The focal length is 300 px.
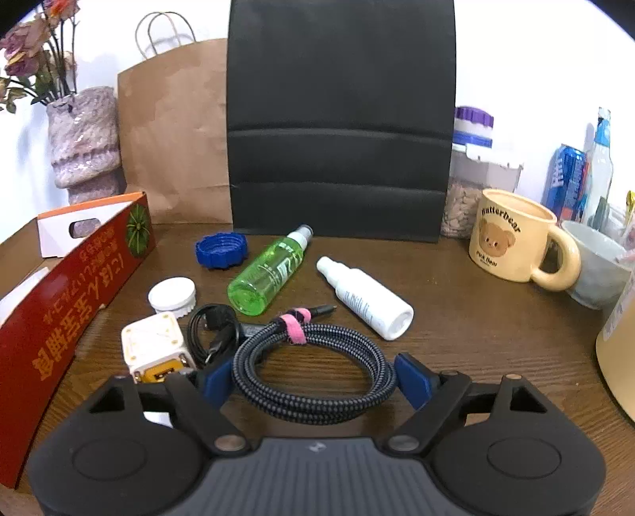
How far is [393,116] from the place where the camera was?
0.268 m

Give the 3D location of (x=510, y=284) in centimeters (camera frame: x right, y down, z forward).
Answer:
(20.1, -0.2, 26.3)

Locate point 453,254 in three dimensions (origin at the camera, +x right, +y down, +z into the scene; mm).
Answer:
(155, -37, 313)

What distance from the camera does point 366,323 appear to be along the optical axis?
0.706 feet

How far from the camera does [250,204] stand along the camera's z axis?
33.0 cm

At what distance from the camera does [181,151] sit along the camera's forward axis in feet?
1.100

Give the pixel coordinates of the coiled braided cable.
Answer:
[314, 373]

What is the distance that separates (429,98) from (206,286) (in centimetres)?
29.6

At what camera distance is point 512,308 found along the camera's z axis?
0.756 ft

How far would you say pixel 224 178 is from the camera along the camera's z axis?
0.353 meters

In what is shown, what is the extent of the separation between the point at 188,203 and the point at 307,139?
0.620 ft

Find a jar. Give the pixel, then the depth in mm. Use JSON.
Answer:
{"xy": [468, 191], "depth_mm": 313}

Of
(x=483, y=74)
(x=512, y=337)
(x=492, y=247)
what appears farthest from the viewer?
(x=483, y=74)

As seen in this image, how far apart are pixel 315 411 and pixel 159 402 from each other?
0.190 ft

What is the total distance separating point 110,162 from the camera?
1.119ft

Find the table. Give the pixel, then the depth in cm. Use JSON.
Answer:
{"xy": [476, 337], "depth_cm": 20.2}

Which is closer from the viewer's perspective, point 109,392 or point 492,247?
point 109,392

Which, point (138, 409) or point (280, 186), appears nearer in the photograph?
point (138, 409)

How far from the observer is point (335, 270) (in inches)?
9.36

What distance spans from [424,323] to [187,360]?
0.556 feet
